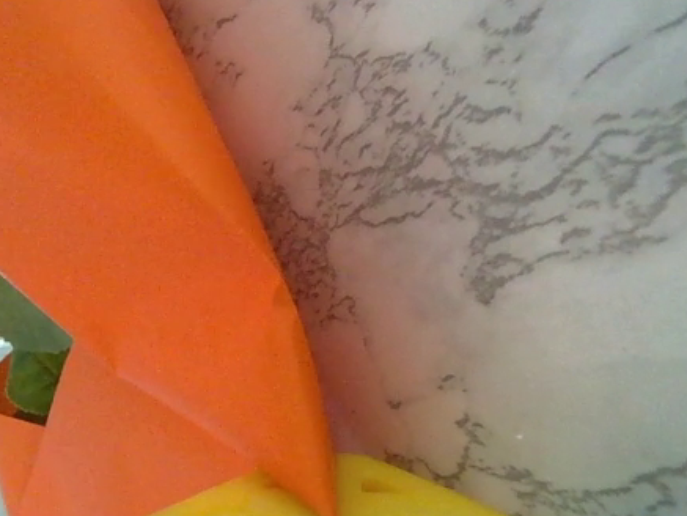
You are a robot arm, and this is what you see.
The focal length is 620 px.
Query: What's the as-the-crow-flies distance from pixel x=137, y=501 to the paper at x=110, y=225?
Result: That's roughly 75 mm.
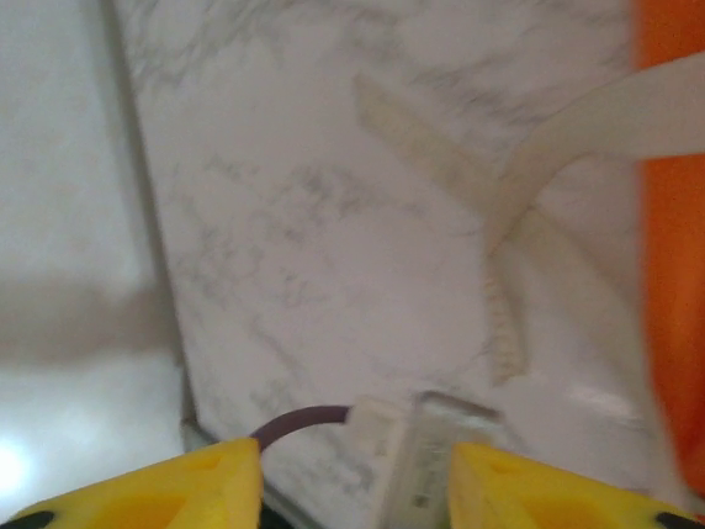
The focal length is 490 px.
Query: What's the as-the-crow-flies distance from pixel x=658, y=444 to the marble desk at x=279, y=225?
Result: That's roughly 308 mm.
